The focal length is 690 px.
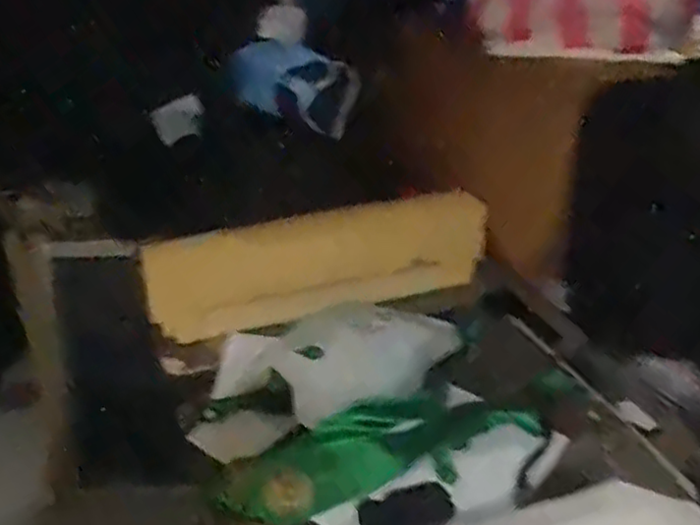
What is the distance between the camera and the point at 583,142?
101.1 centimetres

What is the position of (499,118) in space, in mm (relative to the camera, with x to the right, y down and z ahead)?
(230, -222, 1075)

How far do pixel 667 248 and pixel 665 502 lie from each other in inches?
19.96

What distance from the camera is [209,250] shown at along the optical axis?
39.47 inches

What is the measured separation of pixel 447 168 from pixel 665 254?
34.4cm

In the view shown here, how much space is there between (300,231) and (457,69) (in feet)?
1.19

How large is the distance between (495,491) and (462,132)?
0.56 meters

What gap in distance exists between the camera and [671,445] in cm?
87.3

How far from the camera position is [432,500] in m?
0.78

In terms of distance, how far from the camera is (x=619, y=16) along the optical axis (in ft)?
3.10

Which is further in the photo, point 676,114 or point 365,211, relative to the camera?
point 365,211

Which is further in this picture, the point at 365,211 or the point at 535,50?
the point at 365,211

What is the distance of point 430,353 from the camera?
887mm

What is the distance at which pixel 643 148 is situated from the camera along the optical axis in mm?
973

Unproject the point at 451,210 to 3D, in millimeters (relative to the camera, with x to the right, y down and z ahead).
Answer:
(164, -83, 1127)

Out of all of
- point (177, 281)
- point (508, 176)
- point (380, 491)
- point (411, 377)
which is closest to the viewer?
point (380, 491)

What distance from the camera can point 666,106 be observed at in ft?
3.06

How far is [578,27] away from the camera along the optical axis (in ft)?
3.18

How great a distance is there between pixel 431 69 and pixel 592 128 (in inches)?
10.64

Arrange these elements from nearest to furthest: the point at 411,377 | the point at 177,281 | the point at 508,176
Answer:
the point at 411,377
the point at 177,281
the point at 508,176

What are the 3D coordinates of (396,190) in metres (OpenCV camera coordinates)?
(0.076, -0.119, 1.140)

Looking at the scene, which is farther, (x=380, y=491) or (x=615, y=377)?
(x=615, y=377)

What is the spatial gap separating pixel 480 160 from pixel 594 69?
0.711ft
